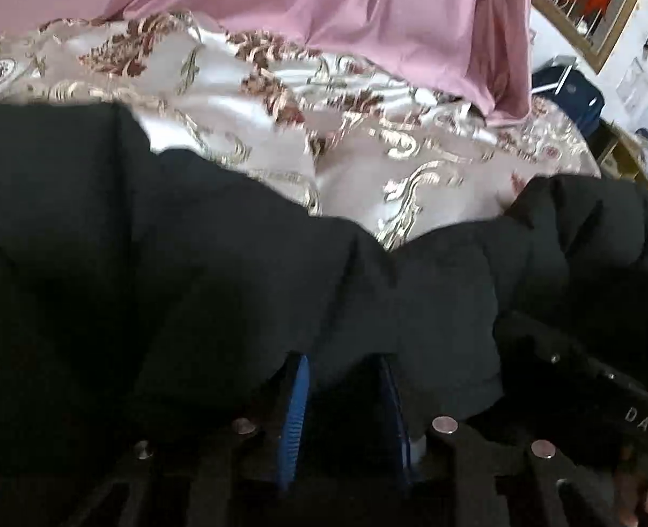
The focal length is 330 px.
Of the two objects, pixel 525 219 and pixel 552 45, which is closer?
pixel 525 219

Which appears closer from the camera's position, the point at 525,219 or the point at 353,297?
the point at 353,297

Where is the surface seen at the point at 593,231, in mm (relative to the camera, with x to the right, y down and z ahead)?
(183, -25, 172)

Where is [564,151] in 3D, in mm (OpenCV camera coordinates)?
(678, -332, 727)

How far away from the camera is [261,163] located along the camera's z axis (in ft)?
0.714

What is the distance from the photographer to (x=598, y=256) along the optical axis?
0.164 meters

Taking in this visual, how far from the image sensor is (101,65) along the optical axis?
1.024 feet

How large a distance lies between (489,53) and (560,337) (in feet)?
3.087

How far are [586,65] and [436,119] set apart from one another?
1.165 m

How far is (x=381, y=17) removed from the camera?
2.094 ft

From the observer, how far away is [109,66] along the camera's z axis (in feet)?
1.035

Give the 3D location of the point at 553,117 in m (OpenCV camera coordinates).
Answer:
(0.691, -0.458, 0.762)

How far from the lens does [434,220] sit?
234 mm

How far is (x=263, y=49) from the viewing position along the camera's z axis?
18.17 inches

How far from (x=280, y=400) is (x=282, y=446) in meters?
0.017

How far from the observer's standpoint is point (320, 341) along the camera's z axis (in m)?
0.120

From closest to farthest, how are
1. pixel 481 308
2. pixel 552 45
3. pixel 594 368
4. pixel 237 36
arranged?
pixel 594 368
pixel 481 308
pixel 237 36
pixel 552 45

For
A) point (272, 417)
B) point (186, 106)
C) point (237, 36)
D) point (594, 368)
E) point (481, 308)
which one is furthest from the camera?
point (237, 36)

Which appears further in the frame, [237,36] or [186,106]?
[237,36]

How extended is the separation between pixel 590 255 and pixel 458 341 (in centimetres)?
12.2

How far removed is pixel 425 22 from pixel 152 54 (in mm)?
667

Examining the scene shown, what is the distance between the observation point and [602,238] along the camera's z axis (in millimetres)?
167

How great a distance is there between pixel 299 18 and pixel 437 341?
84.0 centimetres
